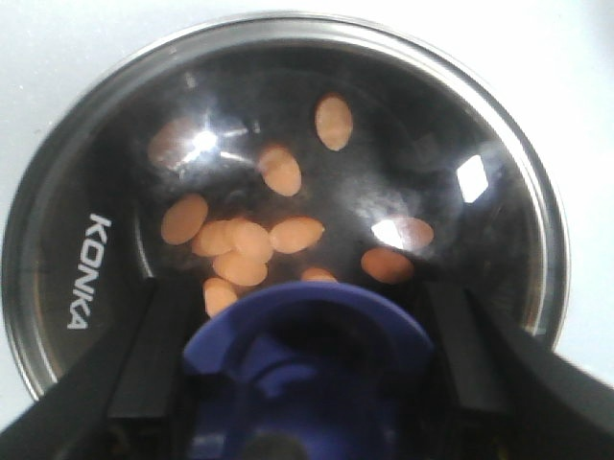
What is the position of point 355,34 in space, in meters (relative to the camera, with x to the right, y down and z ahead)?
(0.014, -0.051, 0.139)

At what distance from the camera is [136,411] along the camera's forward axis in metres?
0.07

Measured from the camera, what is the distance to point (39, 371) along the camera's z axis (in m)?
0.14

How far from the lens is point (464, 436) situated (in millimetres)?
78

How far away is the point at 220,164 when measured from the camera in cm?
22.0

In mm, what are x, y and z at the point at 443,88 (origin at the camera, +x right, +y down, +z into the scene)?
(43, -38, 151)

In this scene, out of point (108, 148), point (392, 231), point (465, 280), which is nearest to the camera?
point (108, 148)

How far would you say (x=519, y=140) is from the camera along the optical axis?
14.7 centimetres

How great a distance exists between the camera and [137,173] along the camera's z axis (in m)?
0.21

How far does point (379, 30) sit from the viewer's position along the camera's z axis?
0.14 meters

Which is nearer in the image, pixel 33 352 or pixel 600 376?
pixel 33 352

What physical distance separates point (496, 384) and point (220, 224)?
165 millimetres

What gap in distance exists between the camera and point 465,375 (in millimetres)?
82

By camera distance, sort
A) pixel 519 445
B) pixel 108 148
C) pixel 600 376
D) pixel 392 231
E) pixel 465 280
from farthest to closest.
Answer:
pixel 600 376
pixel 392 231
pixel 465 280
pixel 108 148
pixel 519 445

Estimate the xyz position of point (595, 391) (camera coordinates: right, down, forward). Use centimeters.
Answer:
(4.3, 2.8, 7.1)

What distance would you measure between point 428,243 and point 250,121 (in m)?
0.10

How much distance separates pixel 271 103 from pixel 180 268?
90 millimetres

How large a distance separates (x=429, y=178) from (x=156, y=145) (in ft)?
0.40

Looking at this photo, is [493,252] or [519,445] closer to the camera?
[519,445]

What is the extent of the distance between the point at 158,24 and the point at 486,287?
18.0 centimetres

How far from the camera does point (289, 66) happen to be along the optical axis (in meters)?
0.20

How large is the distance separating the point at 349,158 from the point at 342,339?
5.51 inches

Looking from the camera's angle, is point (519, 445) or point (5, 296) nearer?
point (519, 445)
